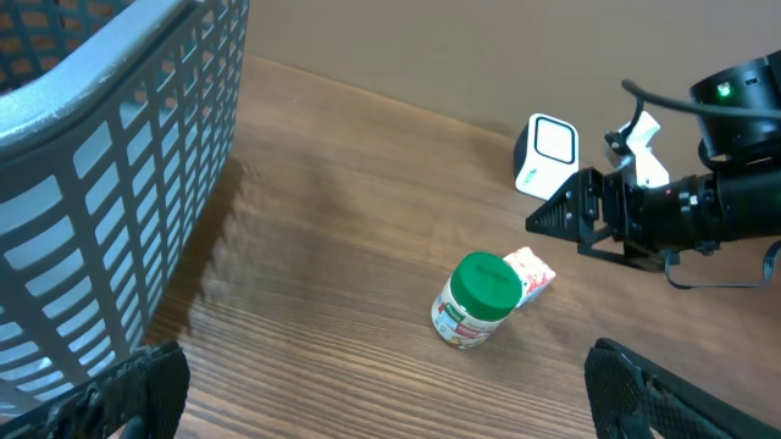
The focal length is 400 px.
### Please estimate the fingertips' distance from the jar. In cm, please. Use a full sentence.
The straight-line distance between the gripper tips and the jar is 28 centimetres.

